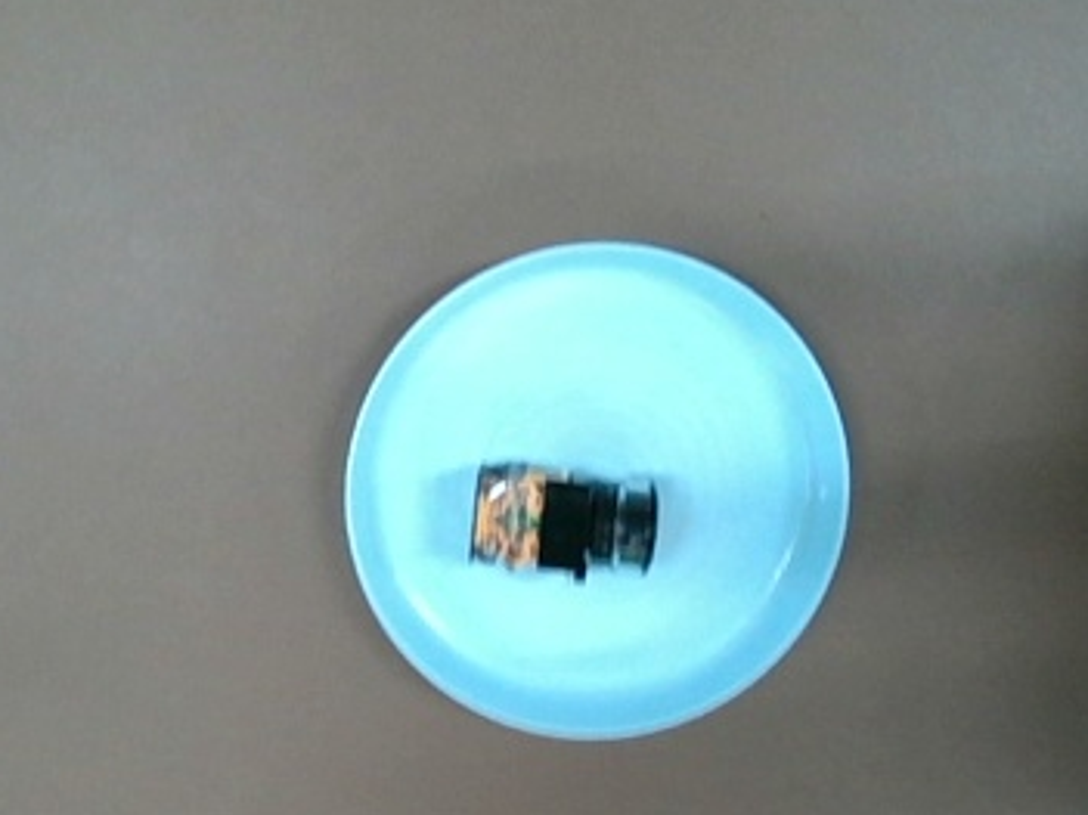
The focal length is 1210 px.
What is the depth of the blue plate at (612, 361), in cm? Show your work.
Physical size ≈ 18.7 cm
Opposite edges: (345, 491), (847, 491)
Apparent size = 847 - 345 = 502 px
Distance from the camera = focal length · physical size / apparent size = 1210 · 18.7 / 502 = 45.1 cm
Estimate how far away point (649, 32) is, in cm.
42.4
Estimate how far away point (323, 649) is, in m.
0.480
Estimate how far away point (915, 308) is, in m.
0.446
